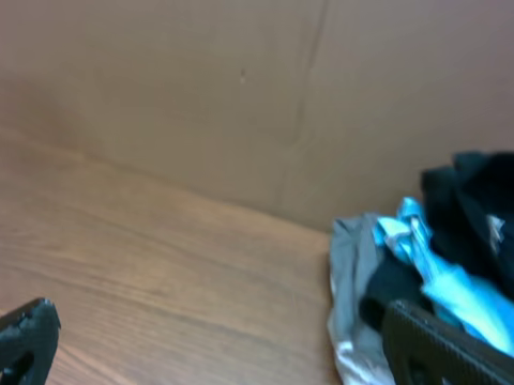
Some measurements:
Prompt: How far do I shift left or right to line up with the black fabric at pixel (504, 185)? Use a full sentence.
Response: Compared with the fingertips, the black fabric at pixel (504, 185) sits off to the side by 0.269 m to the right.

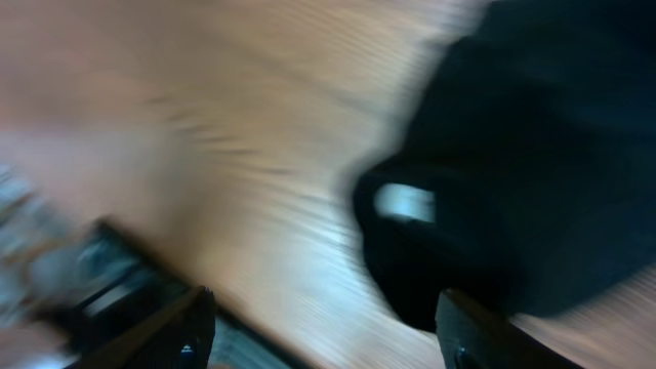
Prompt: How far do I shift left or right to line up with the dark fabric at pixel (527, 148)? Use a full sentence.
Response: Compared with the fingertips, the dark fabric at pixel (527, 148) sits off to the side by 0.148 m to the right.

